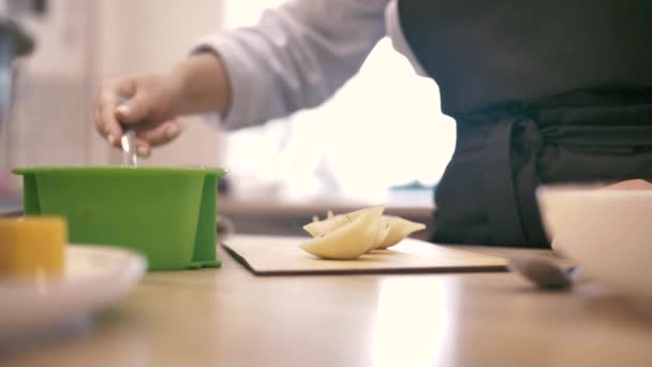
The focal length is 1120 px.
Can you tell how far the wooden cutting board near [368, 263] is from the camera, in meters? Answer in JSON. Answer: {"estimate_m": 1.006}
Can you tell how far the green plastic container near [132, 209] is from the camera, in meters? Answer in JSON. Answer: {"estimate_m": 0.944}
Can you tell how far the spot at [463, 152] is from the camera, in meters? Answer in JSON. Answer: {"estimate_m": 1.441}
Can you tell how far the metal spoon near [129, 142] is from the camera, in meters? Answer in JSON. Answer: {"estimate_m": 1.309}
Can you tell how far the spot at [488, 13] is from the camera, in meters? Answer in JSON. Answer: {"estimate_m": 1.420}
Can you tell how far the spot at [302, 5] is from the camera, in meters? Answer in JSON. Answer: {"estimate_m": 1.646}
